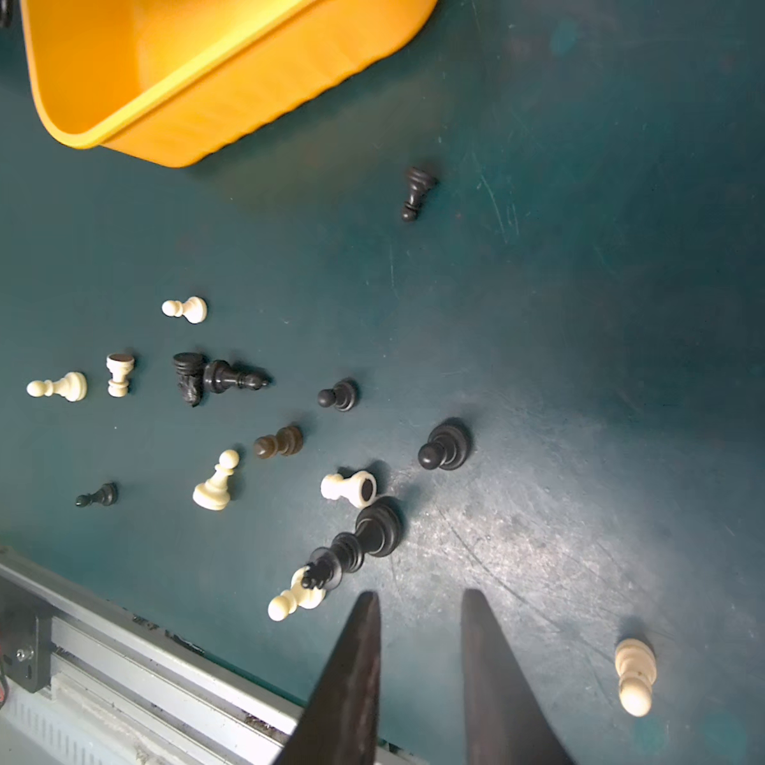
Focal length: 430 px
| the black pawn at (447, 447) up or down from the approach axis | down |
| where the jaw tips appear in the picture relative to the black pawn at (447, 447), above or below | below |
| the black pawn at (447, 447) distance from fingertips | 11.3 cm |
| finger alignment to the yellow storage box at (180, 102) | 11.5 cm to the left, then 10.6 cm up |
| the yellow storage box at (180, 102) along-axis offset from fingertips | 18.3 cm |
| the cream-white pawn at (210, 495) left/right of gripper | left |
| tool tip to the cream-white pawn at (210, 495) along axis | 14.3 cm |
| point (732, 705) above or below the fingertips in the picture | below |
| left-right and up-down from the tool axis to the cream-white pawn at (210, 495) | 12.3 cm to the left, then 9.3 cm down |
